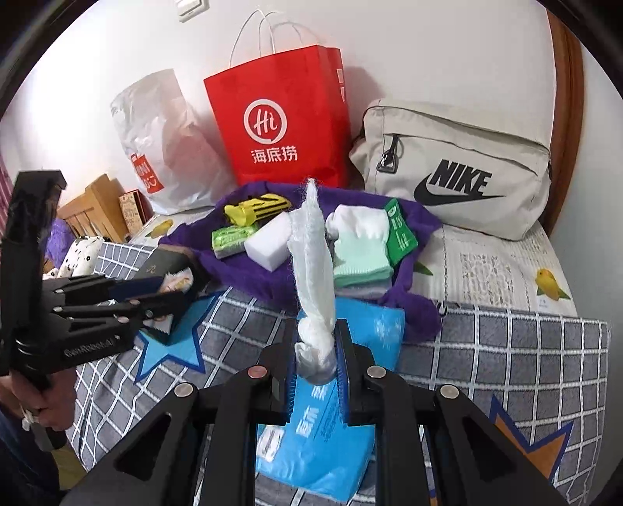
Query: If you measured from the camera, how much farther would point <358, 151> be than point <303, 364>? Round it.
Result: Taking point <303, 364> as the reference, point <358, 151> is farther away by 27 cm.
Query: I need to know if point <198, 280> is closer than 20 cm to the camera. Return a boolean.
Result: false
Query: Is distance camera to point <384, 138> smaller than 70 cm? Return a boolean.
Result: true
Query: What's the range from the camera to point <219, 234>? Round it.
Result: The distance from the camera to point <219, 234> is 35 cm.
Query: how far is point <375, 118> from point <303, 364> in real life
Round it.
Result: Taking depth into account, point <303, 364> and point <375, 118> are 37 cm apart.
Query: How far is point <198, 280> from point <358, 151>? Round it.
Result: The segment joining point <198, 280> and point <358, 151> has a length of 33 cm.
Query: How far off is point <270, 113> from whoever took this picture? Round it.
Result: Measured from the camera, point <270, 113> is 34 cm away.
